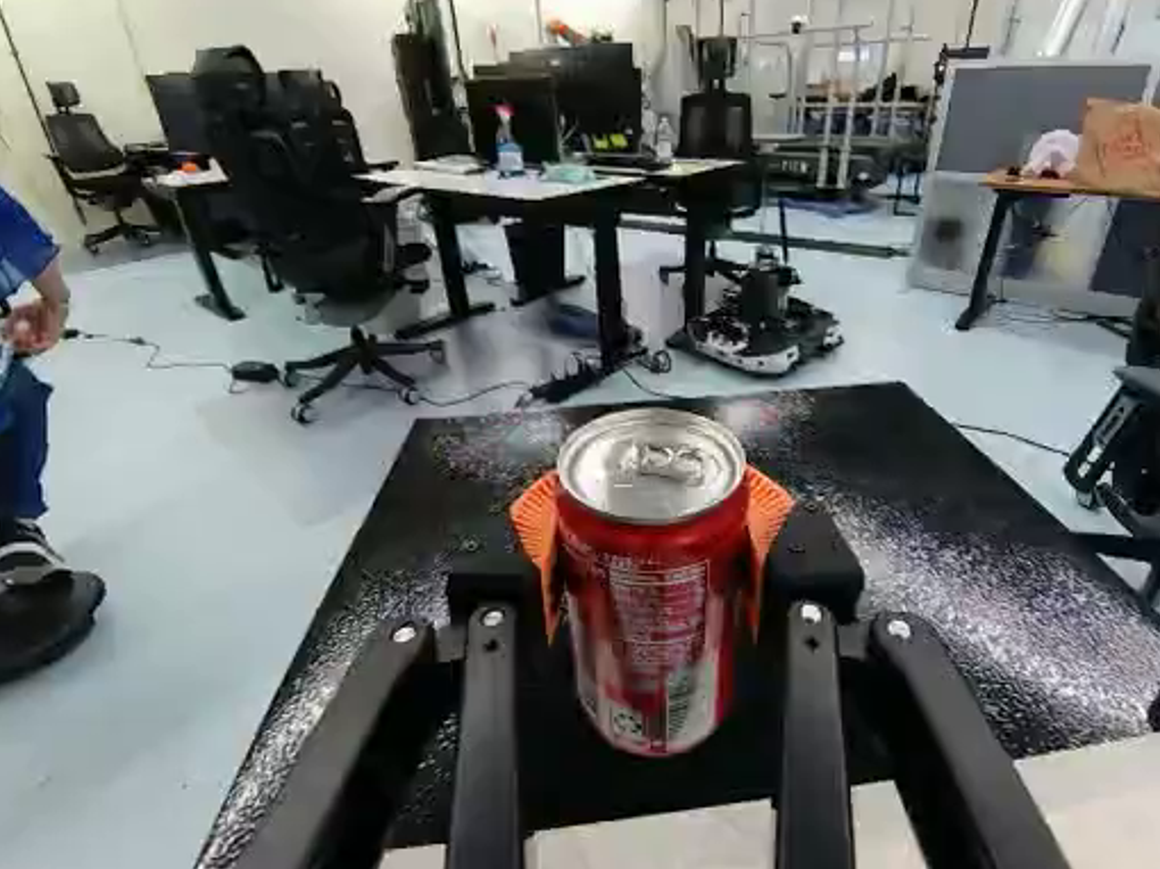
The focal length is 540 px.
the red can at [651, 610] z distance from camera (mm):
148
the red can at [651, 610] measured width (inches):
2.0
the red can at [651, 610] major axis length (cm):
11.4
